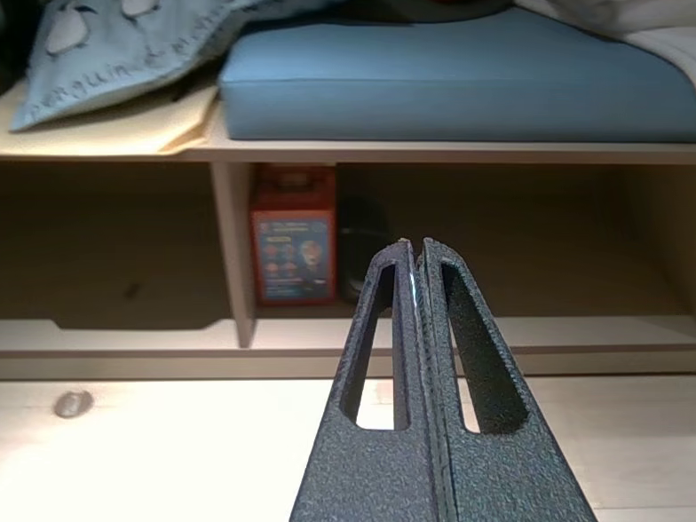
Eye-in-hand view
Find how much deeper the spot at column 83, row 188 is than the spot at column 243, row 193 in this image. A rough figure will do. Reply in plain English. Something like 0.44 meters.
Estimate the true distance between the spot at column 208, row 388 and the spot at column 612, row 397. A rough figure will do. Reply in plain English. Approximately 0.69 meters.
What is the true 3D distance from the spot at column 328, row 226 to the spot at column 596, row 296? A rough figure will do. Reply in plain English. It comes to 0.51 meters.
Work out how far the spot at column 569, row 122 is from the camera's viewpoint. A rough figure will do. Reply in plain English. It's about 0.75 meters away.
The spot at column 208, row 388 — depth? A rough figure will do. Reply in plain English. About 0.97 meters.
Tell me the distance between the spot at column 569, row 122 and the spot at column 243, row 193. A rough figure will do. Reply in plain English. Roughly 0.47 meters in a straight line.
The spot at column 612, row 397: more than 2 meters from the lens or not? No.
